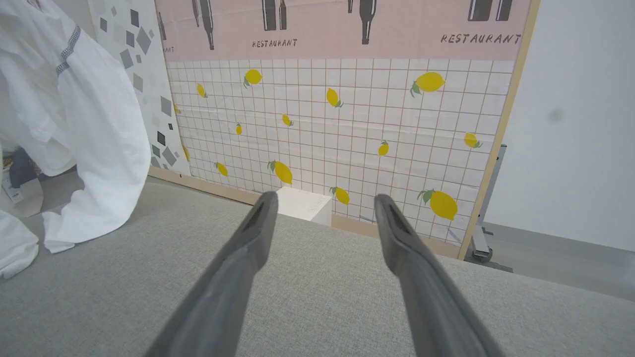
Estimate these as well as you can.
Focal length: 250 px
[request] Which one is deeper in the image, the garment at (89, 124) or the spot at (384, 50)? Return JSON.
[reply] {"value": "spot at (384, 50)"}
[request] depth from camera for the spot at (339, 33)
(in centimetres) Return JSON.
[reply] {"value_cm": 70.0}
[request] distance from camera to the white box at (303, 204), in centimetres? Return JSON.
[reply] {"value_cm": 87.0}
